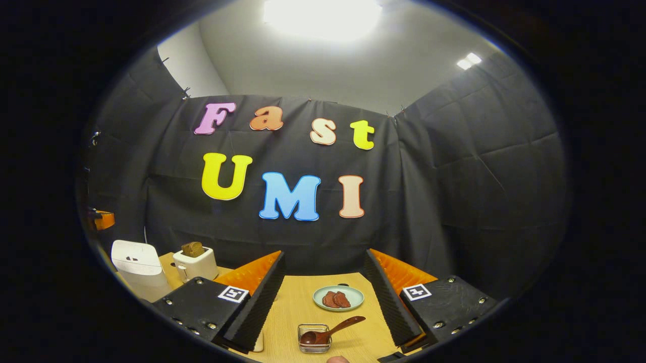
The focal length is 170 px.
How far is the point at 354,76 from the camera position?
1811mm

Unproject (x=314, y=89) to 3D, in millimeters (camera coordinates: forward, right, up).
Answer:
(2190, -149, 1727)

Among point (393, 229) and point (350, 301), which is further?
point (393, 229)

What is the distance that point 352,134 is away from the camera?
1.105 m

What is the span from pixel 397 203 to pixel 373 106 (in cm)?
212.9

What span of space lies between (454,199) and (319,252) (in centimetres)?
82.7

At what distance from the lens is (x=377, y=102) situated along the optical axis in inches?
87.94

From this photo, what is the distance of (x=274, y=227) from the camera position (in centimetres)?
85.8

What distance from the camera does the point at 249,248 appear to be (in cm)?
80.0

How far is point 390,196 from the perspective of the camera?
101.2cm

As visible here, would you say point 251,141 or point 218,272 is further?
point 251,141

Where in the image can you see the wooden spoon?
(350,322)

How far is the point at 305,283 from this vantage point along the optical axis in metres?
0.638

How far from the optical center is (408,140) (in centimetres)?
107.4

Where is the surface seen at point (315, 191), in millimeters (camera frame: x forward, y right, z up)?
(950, -51, -44)

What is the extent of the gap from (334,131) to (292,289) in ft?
3.611

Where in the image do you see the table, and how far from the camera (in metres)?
(303,297), 0.500 metres

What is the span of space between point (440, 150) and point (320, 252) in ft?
3.278

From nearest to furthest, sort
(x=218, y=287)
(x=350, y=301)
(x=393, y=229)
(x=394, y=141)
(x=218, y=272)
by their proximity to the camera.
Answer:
(x=218, y=287)
(x=350, y=301)
(x=218, y=272)
(x=393, y=229)
(x=394, y=141)
